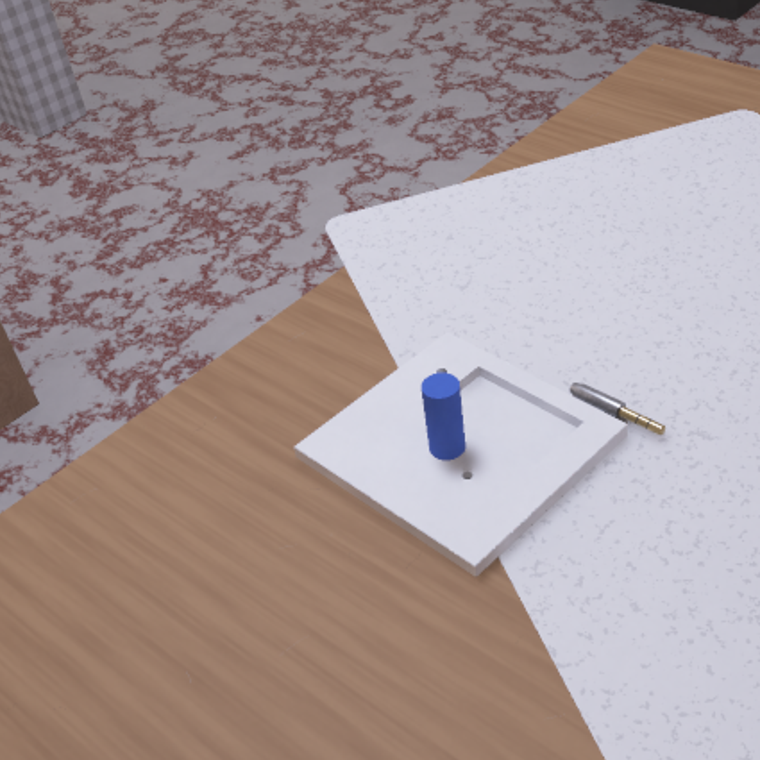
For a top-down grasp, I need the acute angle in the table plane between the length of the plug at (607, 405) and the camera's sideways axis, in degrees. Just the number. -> 43
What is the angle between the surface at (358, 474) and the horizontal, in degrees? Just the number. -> 1
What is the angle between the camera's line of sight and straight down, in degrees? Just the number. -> 49
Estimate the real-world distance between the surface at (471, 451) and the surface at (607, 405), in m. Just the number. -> 0.089
